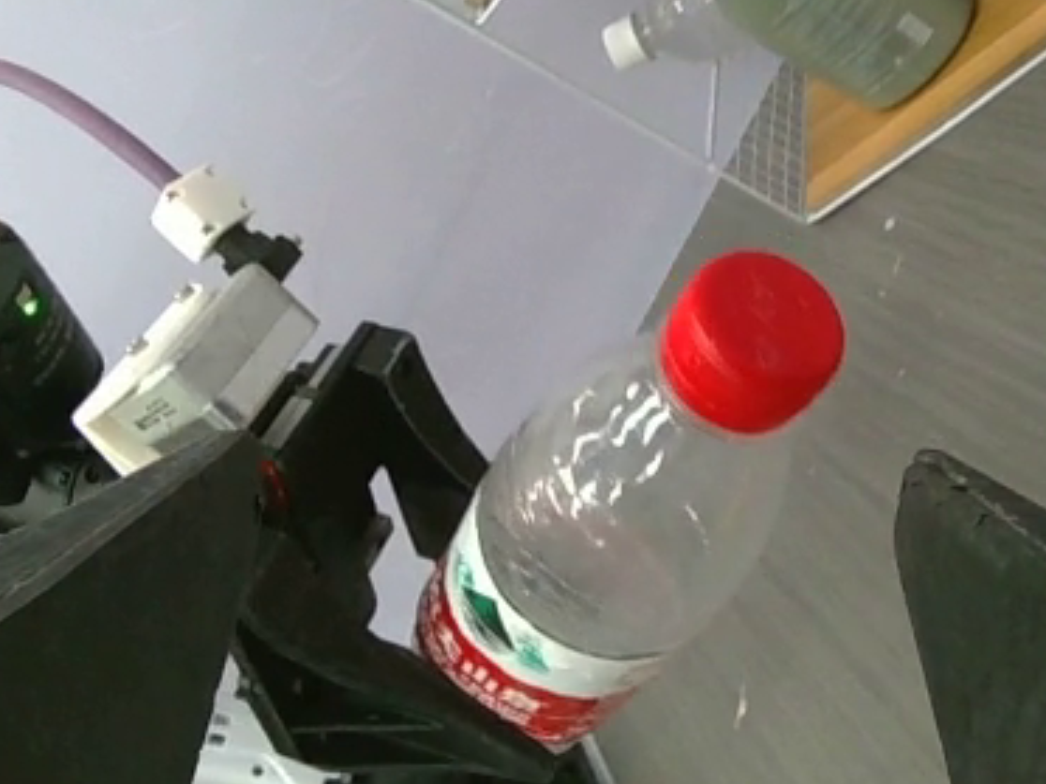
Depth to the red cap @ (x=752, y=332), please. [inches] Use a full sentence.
Along the camera's viewing axis, the red cap @ (x=752, y=332) is 7.6 in out.
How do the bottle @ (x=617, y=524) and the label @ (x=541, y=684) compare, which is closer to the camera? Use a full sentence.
Of the label @ (x=541, y=684) and the bottle @ (x=617, y=524), the one nearer the lens is the bottle.
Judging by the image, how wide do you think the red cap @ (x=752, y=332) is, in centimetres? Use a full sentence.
The real-world width of the red cap @ (x=752, y=332) is close to 3.2 cm.
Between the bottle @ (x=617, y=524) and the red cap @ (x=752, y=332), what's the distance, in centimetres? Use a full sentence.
The vector from the bottle @ (x=617, y=524) to the red cap @ (x=752, y=332) has a length of 6.3 cm.
